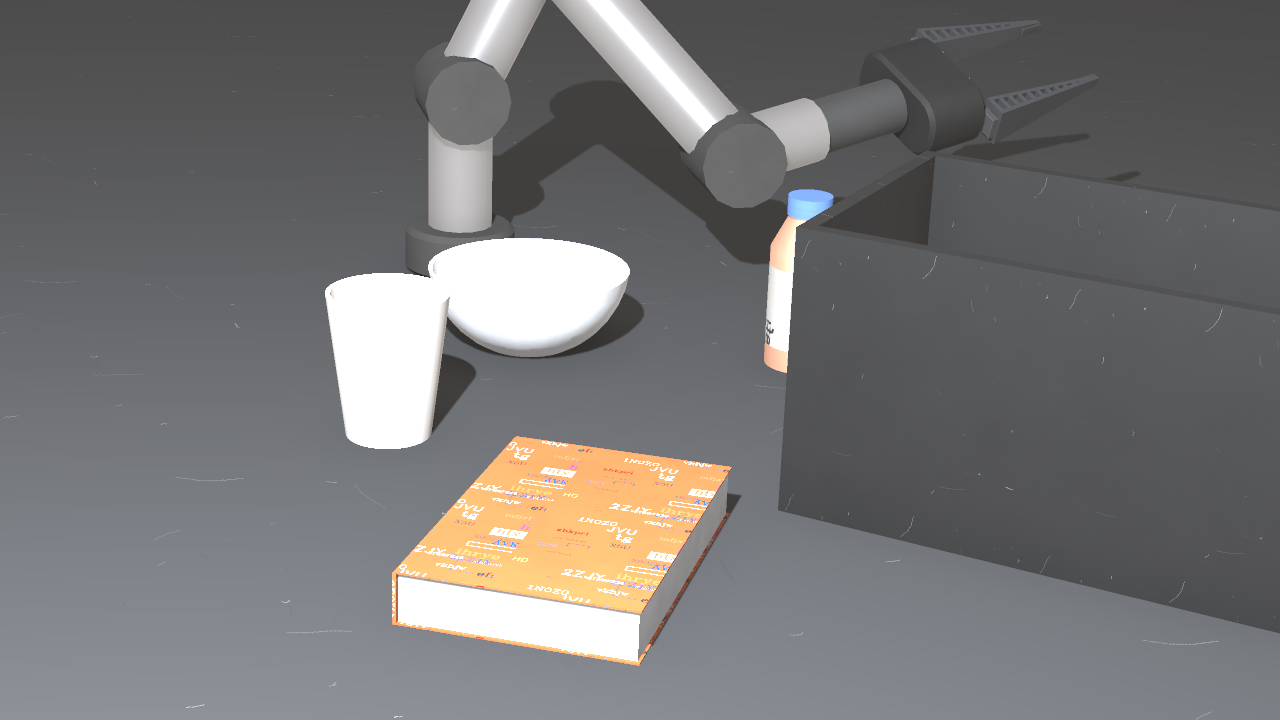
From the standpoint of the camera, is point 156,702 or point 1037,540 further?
point 1037,540

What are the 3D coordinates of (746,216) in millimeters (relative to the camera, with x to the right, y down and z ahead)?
(89, -120, 1784)

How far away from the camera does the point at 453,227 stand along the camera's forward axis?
1.59m

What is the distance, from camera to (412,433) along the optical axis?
1291 mm

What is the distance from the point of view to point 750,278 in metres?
1.63

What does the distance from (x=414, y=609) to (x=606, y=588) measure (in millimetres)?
99

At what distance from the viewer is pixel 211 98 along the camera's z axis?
2102 millimetres

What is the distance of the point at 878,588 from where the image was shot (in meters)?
1.14

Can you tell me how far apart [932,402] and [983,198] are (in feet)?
0.67

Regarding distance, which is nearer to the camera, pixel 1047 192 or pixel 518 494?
pixel 518 494

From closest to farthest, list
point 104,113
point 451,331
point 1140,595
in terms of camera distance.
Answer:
point 1140,595
point 451,331
point 104,113

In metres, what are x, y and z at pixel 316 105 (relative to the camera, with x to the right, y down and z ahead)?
(-0.317, -0.250, 2.091)

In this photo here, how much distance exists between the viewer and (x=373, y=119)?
2047 millimetres

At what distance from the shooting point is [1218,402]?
1083 millimetres

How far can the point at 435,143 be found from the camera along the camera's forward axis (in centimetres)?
157.6

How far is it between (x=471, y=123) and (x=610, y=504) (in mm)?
485

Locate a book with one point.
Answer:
(565, 550)

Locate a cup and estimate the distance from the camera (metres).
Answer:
(388,355), 1.260 metres

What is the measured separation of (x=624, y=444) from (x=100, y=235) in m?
0.57
